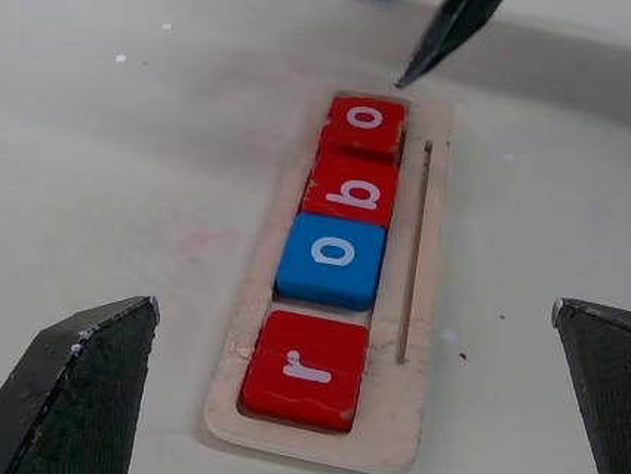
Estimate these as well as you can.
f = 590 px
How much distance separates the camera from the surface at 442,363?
About 16.7 cm.
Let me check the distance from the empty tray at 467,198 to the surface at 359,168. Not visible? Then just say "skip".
skip
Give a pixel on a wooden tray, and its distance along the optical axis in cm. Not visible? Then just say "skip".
411,363, 16.4 cm
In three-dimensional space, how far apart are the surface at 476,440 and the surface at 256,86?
Somewhere around 17.2 cm.
